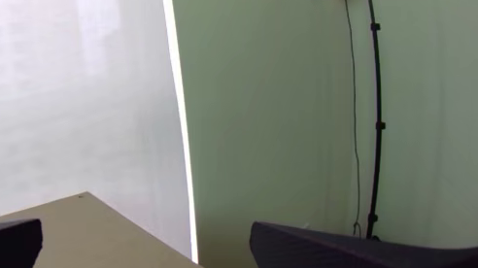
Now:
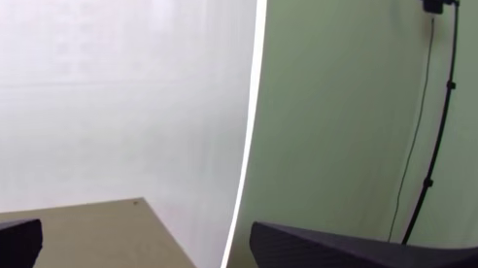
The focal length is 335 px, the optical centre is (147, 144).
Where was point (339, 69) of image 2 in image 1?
[259, 38]
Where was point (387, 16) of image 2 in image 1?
out of view
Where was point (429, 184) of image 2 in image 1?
[382, 126]
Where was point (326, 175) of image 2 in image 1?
[275, 145]
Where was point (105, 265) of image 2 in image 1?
[53, 249]
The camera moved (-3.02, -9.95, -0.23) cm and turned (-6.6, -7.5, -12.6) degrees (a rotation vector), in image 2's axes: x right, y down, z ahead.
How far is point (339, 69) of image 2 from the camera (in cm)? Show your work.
Match in image 1: (259, 38)
Lens distortion: too large to triangulate
Depth by eye ~ 77.6 cm
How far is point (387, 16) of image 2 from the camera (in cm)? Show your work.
Match in image 1: out of view, so can't triangulate
Depth by eye ~ 79.9 cm
